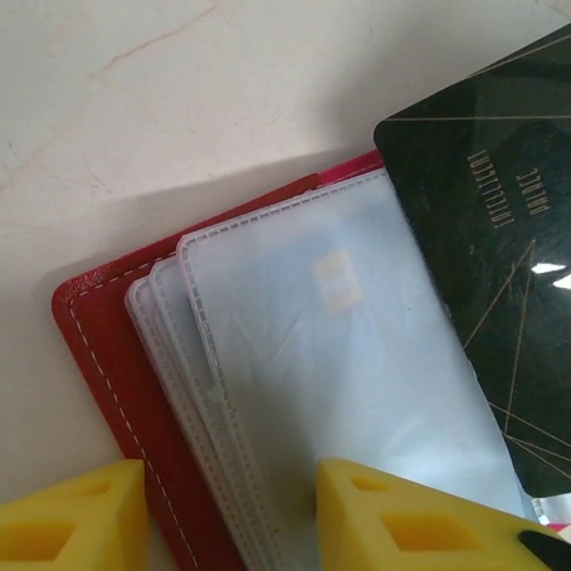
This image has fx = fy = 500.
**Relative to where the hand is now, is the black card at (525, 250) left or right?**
For the black card at (525, 250), it's right.

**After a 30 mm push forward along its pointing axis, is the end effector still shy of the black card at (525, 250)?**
no

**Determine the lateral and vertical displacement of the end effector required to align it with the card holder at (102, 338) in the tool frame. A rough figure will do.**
24 mm left and 27 mm up should do it.

